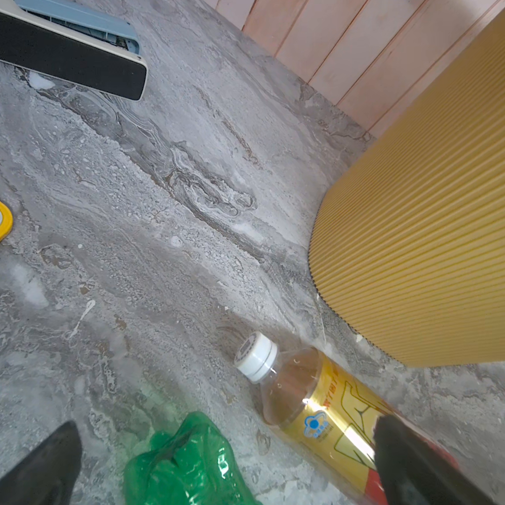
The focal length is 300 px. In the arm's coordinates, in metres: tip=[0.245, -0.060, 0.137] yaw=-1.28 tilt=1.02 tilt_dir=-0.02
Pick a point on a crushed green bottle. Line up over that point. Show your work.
Crushed green bottle: pixel (184, 484)
Going straight down, the gripper lands at: (139, 436)
Gap right in the image ≈ 0.014 m
Gap up in the image ≈ -0.020 m
Image right, in the arm's axes = (cos(yaw), sin(yaw)) = (cos(-1.28), sin(-1.28)) = (0.287, -0.958)
Image up, in the arm's axes = (-sin(yaw), cos(yaw)) = (0.958, 0.287)
Move = gap right × image right + gap up × image up = 0.014 × (0.287, -0.958) + (-0.020) × (0.958, 0.287) = (-0.015, -0.019) m
Target = tip + move = (0.245, -0.060) + (-0.015, -0.019) = (0.230, -0.079) m
Length of the move = √((-0.015)² + (-0.019)²) = 0.024 m
Lined up already (within 0.02 m)? 0.024 ≥ 0.02, so no
